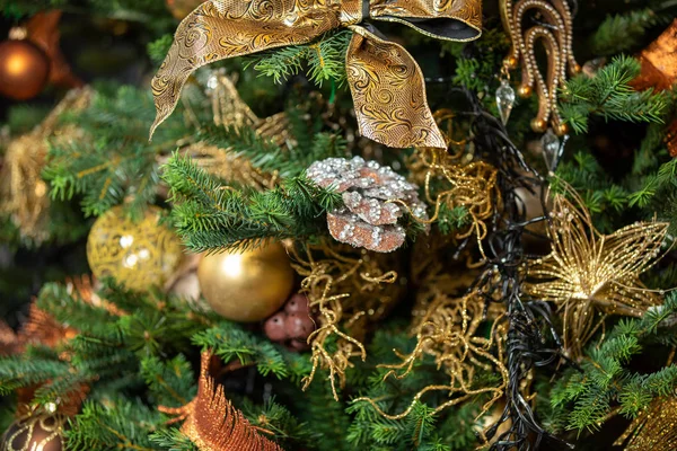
[request] The pinecone ornament near (367, 202) — how wide is it in reality (centimetres)? Roughly is fine. Digits only.
[reply] 9
